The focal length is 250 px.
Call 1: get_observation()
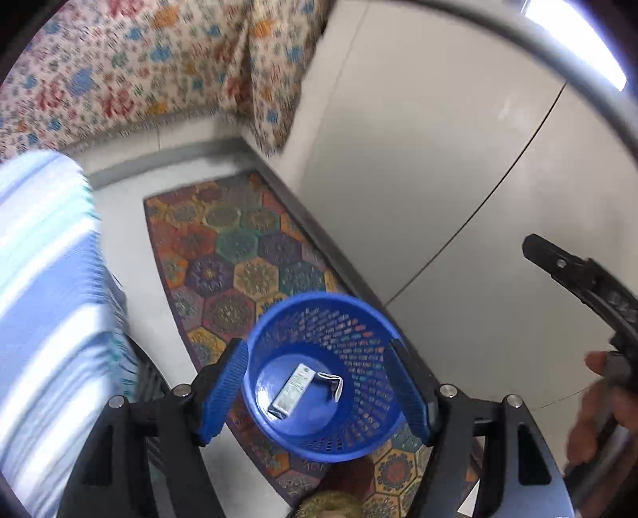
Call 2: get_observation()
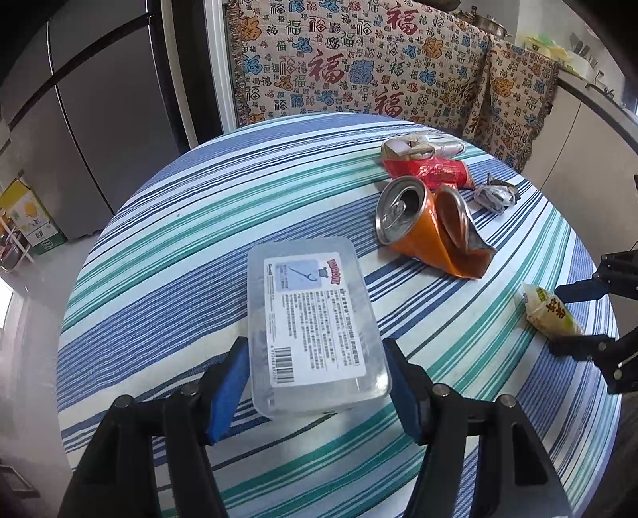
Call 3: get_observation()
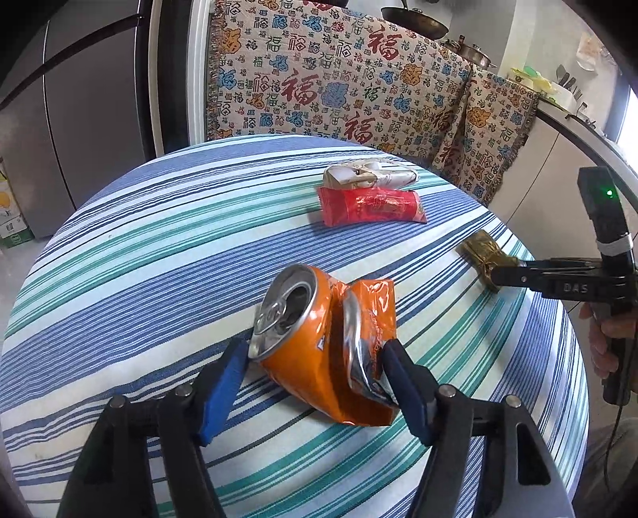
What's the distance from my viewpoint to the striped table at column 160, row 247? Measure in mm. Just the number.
160
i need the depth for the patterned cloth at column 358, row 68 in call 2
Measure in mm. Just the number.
573
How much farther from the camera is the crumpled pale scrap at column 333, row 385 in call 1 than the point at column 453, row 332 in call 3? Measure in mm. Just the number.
332
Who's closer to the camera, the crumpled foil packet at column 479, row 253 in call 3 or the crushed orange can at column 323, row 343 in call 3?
crushed orange can
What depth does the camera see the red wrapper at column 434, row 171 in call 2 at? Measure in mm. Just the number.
194
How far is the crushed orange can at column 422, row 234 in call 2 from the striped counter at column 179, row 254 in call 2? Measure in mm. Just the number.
173
